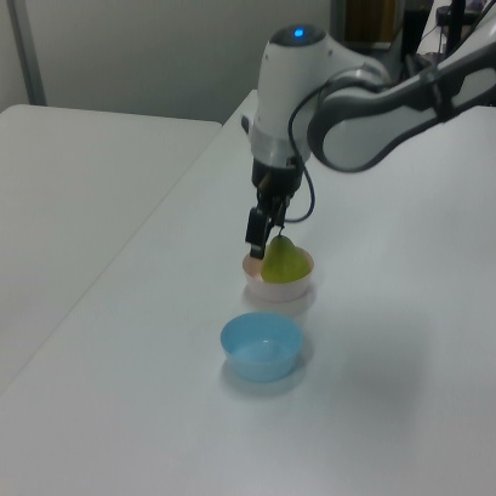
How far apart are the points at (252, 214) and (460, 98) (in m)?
0.331
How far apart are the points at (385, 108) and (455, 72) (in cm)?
8.4
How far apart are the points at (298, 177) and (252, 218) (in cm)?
8.8
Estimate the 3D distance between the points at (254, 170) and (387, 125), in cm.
24.8
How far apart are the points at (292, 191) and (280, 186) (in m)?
0.024
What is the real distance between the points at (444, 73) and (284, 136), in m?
0.231
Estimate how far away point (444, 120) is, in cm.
86.1
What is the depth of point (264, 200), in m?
1.075
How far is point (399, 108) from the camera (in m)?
0.854
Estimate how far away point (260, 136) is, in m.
1.007
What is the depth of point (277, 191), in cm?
105.8
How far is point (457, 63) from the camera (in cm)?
82.5
